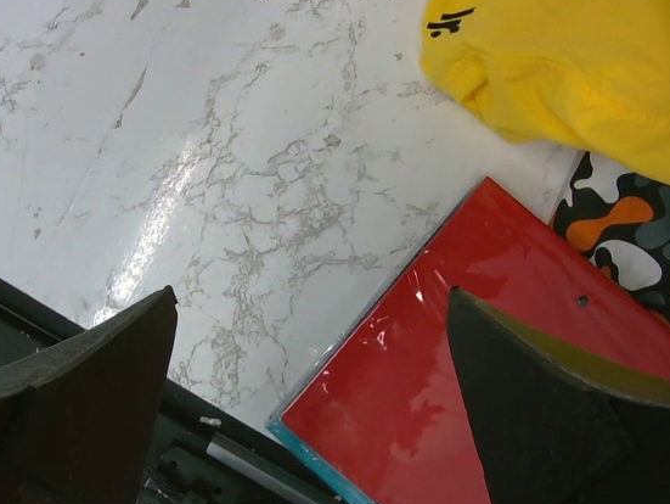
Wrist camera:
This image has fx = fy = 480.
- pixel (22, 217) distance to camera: 37.2 cm
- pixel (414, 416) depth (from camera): 35.2 cm
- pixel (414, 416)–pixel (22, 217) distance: 34.5 cm
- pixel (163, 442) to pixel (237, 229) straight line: 17.7 cm
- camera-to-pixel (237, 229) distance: 37.1 cm
